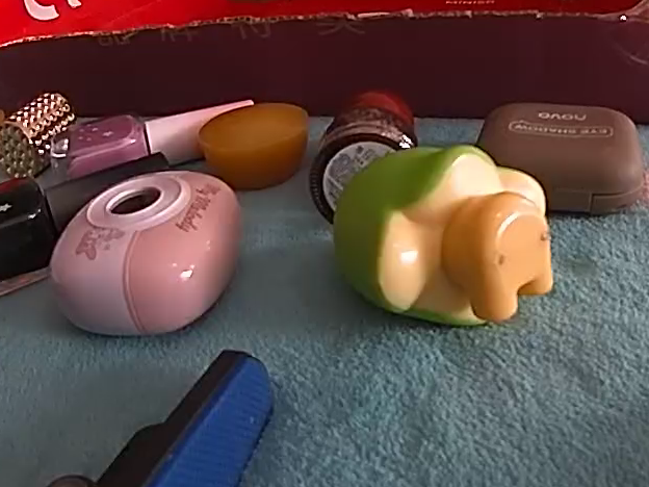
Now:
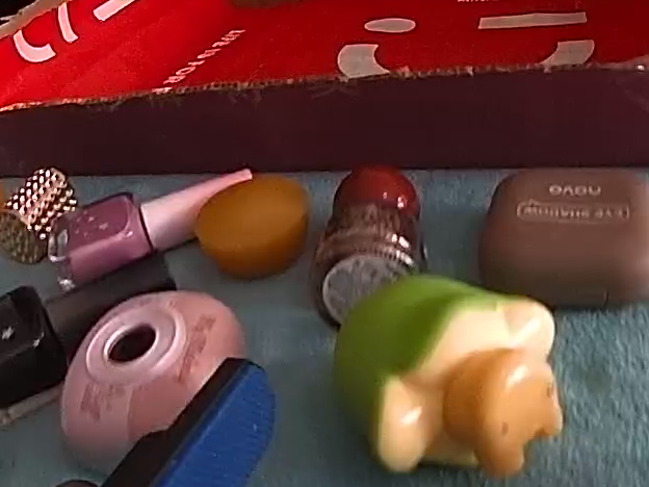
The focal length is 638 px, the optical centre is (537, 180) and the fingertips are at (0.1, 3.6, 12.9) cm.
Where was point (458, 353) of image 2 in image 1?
[458, 195]
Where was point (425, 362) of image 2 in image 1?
[427, 198]
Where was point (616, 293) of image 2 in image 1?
[600, 196]
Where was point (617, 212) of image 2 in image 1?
[601, 131]
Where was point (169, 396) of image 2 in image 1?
[169, 241]
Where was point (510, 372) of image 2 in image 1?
[508, 212]
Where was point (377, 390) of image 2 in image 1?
[378, 226]
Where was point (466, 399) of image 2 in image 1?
[465, 234]
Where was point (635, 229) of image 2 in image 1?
[619, 144]
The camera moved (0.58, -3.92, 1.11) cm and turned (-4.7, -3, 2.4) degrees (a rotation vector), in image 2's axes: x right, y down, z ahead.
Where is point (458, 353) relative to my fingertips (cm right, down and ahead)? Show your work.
Same point in image 1: (458, 195)
Lens distortion: small
Without the rotation = (458, 195) rotated by (4.7, 3, -2.4) degrees = (491, 145)
Disparity in y = 145 - 353 = -208 px
Pixels from centre = 145 - 180 = -35 px
Depth = (focal length × move down - pixels from centre × move ahead) / disparity = (638 × (-3.92) - (-35) × 1.11) / (-208) = (-2500.96 - (-38.85)) / (-208) = -2462.11 / (-208) = 11.8 cm
Right of the camera = (x - centre x) × depth / focal length = (458 - 537) × 11.8 / 638 = -1.5 cm
Down from the camera = (y - centre y) × depth / focal length = (353 - 180) × 11.8 / 638 = 3.2 cm
Offset = (right, down, depth) - fingertips = (-1.5, 3.2, 11.8) - (0.1, 3.6, 12.9) = (-1.6, -0.4, -1.1) cm
Between the fingers? yes
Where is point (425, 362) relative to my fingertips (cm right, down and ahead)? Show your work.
Same point in image 1: (427, 198)
Lens distortion: small
Without the rotation = (427, 198) rotated by (4.7, 3, -2.4) degrees = (461, 150)
Disparity in y = 150 - 362 = -212 px
Pixels from centre = 150 - 180 = -30 px
Depth = (focal length × move down - pixels from centre × move ahead) / disparity = (638 × (-3.92) - (-30) × 1.11) / (-212) = (-2500.96 - (-33.3)) / (-212) = -2467.66 / (-212) = 11.6 cm
Right of the camera ≈ -2.1 cm
Down from the camera ≈ 3.5 cm
Offset = (right, down, depth) - fingertips = (-2.1, 3.5, 11.6) - (0.1, 3.6, 12.9) = (-2.2, -0.1, -1.3) cm
Between the fingers? maybe
